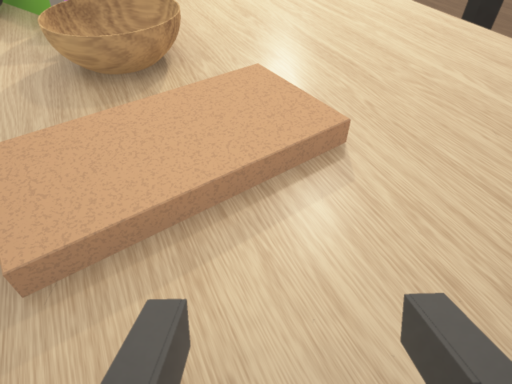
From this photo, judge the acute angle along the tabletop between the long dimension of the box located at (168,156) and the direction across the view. ~35 degrees
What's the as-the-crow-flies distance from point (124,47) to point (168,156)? ~14.7 centimeters
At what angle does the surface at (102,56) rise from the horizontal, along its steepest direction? ~68 degrees
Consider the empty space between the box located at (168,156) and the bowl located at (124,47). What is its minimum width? ~6.6 centimeters
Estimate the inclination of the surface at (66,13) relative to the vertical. ~10 degrees
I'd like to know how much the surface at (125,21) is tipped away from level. ~55 degrees
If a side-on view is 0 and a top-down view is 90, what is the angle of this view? ~44 degrees
